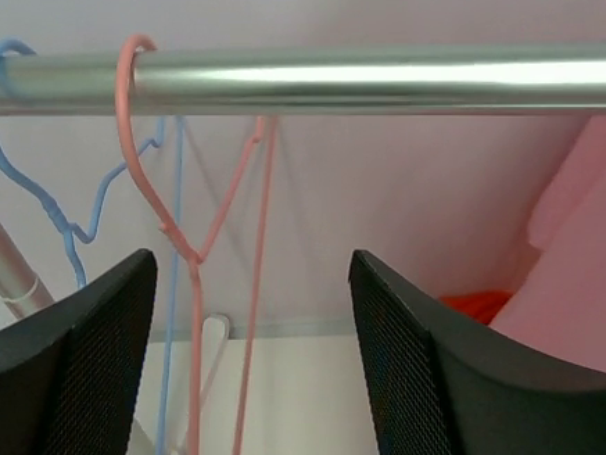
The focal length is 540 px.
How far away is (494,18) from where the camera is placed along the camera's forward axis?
38.0 cm

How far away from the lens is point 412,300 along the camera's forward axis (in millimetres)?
111

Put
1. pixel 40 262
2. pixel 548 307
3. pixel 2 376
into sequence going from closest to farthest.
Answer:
pixel 2 376 → pixel 548 307 → pixel 40 262

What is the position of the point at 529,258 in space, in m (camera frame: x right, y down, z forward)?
(0.246, 0.033, 0.615)

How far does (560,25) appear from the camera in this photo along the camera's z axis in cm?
38.9

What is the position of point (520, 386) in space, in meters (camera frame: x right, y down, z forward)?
(0.024, 0.018, 0.063)

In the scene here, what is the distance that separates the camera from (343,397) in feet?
2.064

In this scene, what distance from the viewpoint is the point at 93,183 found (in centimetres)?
48.2

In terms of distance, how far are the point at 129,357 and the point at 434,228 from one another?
47.5 cm

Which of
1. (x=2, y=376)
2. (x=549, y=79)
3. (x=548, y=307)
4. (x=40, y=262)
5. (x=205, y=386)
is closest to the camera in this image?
(x=2, y=376)

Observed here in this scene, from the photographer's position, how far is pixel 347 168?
487 mm

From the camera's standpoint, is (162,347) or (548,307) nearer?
(548,307)

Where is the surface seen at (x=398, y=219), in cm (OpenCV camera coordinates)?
(9.4, -0.8, 54.8)

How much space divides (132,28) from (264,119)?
12.6 centimetres

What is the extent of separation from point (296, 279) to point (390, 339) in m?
0.511

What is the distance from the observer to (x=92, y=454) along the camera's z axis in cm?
9.5

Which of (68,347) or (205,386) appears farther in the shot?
(205,386)

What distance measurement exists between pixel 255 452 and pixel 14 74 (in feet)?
1.711

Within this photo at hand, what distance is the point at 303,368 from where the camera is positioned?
0.655 meters

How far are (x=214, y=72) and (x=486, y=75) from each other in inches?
2.98

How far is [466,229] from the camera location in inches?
22.32

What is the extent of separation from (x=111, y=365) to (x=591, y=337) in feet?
1.010
